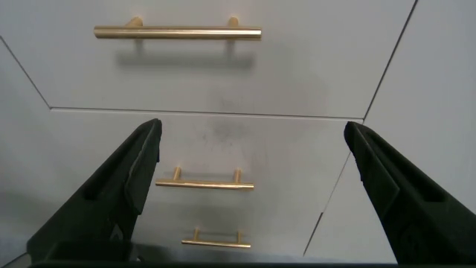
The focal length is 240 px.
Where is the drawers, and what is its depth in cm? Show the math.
Location: (222, 88)
Edges: (16, 58), (387, 58)
Apparent size = 387 − 16 = 371 px
Real size ≈ 39.2 cm
Distance = focal length × real size ÷ apparent size = 240 × 39.2 ÷ 371 = 25.4 cm
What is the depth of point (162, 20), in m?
0.228
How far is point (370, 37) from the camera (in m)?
0.239
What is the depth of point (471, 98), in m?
0.288
